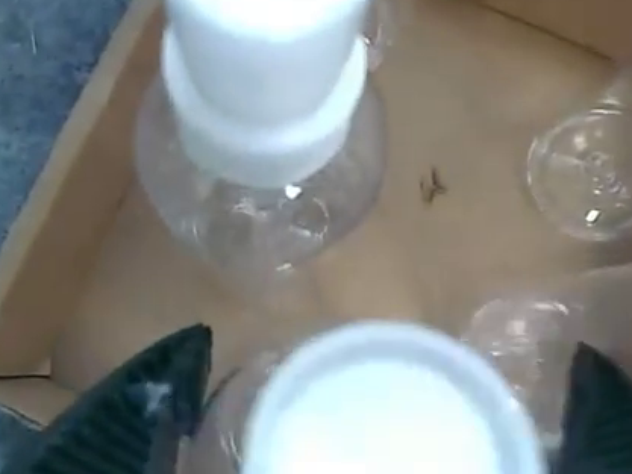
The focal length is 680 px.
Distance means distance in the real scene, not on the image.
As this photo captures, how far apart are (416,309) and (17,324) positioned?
10.0 centimetres

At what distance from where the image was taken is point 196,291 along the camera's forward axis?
185mm

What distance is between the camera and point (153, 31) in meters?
0.16

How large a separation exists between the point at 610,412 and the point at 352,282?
90 millimetres

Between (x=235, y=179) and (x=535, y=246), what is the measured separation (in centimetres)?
12.7

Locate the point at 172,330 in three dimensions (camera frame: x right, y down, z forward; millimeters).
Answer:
(-39, 25, 183)

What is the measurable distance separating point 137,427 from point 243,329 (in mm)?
86

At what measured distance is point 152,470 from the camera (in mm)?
93

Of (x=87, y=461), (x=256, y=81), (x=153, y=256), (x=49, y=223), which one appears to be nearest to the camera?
(x=256, y=81)

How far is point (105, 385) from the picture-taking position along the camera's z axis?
10.3cm

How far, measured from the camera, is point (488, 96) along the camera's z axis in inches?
7.63

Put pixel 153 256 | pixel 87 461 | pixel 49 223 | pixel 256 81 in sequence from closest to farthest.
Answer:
pixel 256 81
pixel 87 461
pixel 49 223
pixel 153 256

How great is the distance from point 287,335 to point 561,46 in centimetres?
11.2

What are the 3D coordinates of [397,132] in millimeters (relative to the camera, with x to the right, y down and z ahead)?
(23, -29, 192)

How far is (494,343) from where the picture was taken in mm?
185

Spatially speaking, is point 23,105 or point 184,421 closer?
point 184,421

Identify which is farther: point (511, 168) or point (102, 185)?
point (511, 168)

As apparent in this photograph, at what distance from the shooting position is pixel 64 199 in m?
0.15

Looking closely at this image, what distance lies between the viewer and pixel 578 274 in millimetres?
188

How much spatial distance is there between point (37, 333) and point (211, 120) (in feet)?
0.39

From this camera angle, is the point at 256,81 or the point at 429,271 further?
the point at 429,271

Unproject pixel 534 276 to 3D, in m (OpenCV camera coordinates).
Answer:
(0.059, 0.011, 0.188)

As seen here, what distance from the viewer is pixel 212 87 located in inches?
2.52
